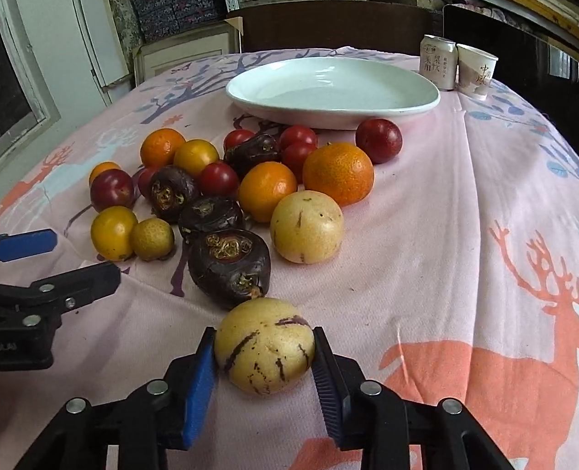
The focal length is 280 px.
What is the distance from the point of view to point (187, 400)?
0.07 meters

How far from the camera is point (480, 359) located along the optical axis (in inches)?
4.17

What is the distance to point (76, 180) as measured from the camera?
272 millimetres

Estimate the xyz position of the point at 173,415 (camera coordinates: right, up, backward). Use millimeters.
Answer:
(-31, -49, -61)

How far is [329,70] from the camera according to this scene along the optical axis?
0.38 metres

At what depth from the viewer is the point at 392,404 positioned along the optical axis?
0.212 feet

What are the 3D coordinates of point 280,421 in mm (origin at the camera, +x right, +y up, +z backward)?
(-2, -76, -97)

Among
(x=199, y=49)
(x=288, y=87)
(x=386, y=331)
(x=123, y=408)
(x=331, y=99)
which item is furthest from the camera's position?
(x=199, y=49)

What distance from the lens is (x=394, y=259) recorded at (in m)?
0.15

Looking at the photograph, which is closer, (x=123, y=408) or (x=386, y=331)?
(x=123, y=408)

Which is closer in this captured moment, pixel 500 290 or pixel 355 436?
pixel 355 436

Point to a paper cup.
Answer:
(476, 70)

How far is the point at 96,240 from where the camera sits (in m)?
0.16

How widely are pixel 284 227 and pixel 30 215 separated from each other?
0.33m

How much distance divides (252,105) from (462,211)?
199 mm

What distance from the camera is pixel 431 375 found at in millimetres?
104

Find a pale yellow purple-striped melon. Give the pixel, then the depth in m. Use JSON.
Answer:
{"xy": [265, 347], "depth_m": 0.092}

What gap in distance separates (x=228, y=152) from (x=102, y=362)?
0.17 meters

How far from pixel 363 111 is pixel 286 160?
0.08 meters
